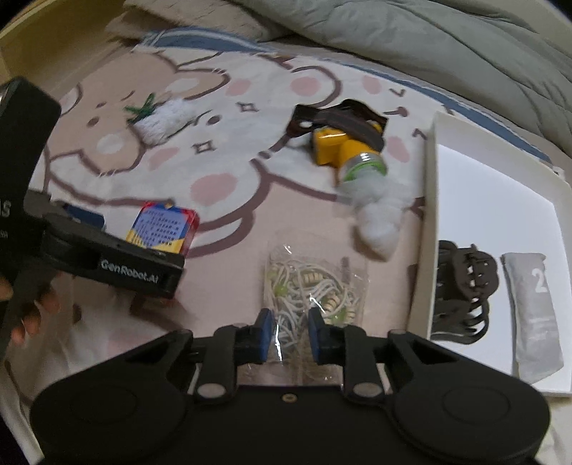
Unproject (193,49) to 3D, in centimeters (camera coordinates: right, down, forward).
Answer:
(-20.4, -41.1, 41.1)

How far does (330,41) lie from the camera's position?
45.4 cm

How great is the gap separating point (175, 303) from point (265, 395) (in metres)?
0.17

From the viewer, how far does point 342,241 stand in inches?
9.16

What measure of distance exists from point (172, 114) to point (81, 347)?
287 millimetres

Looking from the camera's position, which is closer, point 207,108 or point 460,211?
point 460,211

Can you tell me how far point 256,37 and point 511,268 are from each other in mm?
658

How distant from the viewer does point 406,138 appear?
312 millimetres

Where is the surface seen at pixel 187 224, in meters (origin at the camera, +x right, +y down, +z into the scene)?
(-0.088, -0.020, 0.213)

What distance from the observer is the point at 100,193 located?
255mm

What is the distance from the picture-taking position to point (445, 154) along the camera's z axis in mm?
301

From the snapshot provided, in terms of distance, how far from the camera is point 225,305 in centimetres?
20.2

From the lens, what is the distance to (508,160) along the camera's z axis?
274 mm

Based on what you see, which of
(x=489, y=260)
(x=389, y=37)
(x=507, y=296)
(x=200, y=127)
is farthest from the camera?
(x=389, y=37)

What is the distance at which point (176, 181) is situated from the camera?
262 millimetres

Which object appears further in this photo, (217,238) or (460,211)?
(460,211)

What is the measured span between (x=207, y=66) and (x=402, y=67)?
15.59 inches

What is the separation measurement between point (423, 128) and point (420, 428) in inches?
15.09

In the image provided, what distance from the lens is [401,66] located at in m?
0.43

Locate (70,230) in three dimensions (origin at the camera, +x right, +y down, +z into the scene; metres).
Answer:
(-0.102, -0.008, 0.092)

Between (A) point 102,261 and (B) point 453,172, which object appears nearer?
(A) point 102,261

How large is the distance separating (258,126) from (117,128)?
228 mm

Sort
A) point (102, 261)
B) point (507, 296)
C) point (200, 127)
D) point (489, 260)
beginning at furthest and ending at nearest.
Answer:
point (200, 127), point (507, 296), point (489, 260), point (102, 261)
